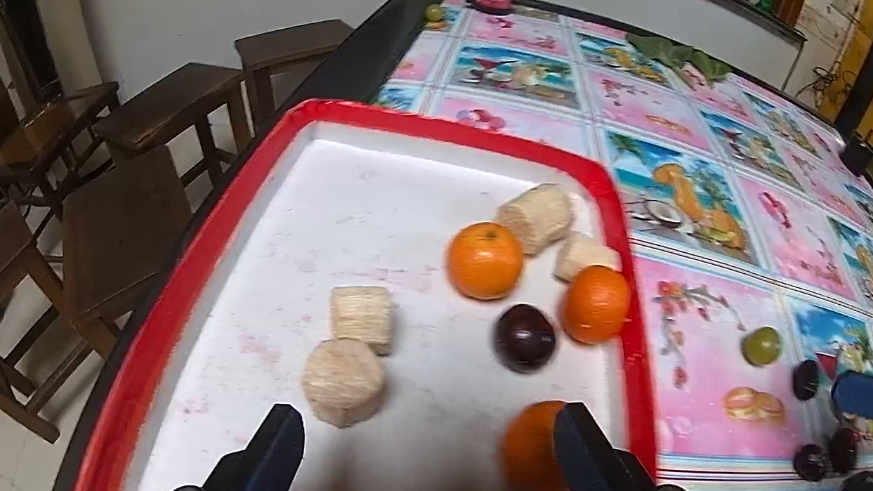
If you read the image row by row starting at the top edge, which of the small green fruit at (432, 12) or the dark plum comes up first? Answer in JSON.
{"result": "the small green fruit"}

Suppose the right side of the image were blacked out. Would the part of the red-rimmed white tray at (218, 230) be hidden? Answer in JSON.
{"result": "no"}

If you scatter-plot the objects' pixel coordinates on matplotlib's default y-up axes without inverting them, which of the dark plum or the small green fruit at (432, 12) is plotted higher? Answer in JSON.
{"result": "the dark plum"}

